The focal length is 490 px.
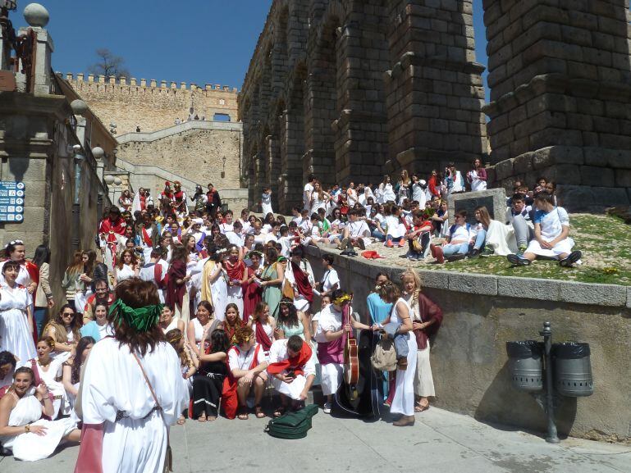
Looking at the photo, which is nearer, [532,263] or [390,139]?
[532,263]

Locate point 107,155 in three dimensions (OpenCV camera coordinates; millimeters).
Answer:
(-13216, -5171, 31363)

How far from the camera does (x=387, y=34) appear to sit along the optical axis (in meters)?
17.8

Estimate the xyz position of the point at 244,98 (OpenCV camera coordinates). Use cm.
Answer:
(-698, -1363, 4874)

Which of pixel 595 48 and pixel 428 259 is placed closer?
pixel 428 259

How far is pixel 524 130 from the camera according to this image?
470 inches

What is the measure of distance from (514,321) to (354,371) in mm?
1871

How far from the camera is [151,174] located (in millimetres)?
32615

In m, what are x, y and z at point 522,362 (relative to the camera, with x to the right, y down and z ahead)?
(2.10, 1.28, 5.01)

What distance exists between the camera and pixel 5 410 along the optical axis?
182 inches

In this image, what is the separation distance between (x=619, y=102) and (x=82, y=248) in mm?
13788

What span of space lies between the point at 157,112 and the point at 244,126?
14499 millimetres

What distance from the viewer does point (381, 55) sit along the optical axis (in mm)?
20143

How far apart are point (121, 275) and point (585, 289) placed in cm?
691

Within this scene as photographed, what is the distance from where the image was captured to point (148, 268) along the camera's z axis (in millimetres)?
8794

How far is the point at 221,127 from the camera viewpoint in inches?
1757

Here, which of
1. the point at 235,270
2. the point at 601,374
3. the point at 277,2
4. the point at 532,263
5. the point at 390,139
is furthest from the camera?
the point at 277,2

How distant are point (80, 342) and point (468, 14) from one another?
16.2m

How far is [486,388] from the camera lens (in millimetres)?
5642

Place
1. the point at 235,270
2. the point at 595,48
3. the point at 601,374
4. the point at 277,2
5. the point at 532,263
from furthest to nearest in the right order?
the point at 277,2 → the point at 595,48 → the point at 235,270 → the point at 532,263 → the point at 601,374

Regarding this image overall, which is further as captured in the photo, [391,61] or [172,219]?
[391,61]

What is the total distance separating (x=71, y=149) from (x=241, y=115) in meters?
44.2

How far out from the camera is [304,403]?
230 inches
